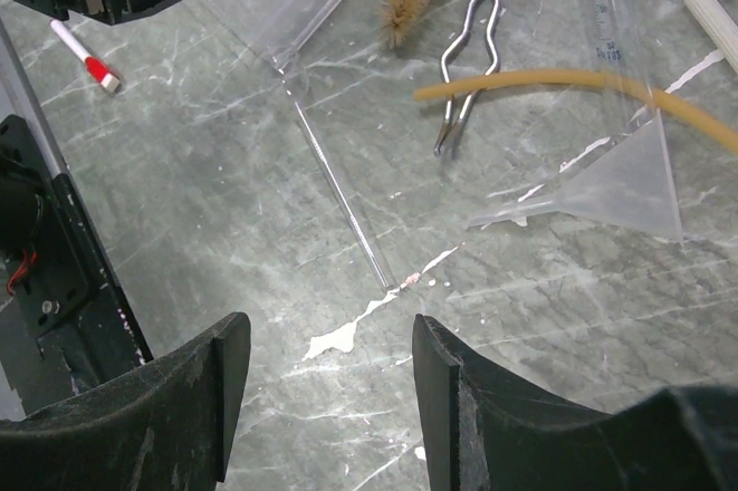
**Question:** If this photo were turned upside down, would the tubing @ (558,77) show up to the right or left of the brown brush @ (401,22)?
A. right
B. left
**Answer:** B.

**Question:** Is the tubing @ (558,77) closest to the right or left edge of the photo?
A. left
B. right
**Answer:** B.

